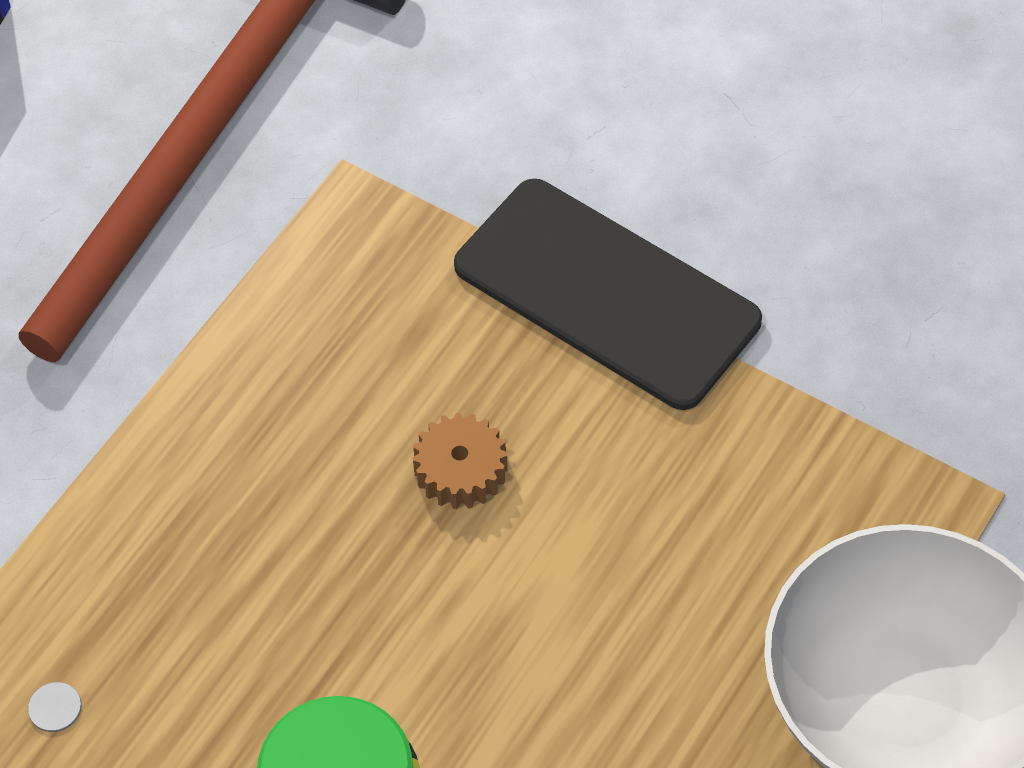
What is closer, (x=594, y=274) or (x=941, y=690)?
(x=941, y=690)

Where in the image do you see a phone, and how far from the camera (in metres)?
[609,293], 1.230 metres

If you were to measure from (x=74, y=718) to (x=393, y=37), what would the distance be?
0.444 metres

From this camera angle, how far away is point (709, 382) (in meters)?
1.200

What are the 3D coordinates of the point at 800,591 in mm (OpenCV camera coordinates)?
(136, 98, 1108)

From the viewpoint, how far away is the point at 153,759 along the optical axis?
110.4cm

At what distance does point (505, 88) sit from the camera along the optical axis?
4.320 ft

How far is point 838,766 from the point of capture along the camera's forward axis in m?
1.049

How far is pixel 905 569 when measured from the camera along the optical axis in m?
1.125

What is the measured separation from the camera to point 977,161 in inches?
50.52

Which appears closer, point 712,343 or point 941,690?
point 941,690

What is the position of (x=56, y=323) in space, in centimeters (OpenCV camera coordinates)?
(-23.5, -3.1, 120.9)

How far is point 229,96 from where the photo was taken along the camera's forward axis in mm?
1290

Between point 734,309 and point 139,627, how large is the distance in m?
0.346

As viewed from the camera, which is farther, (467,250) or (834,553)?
(467,250)

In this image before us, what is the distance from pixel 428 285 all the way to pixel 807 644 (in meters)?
0.287

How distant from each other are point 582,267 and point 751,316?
0.093 meters

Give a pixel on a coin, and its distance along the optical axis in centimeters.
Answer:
(54, 707), 111.7 centimeters

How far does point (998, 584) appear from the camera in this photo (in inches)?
43.69
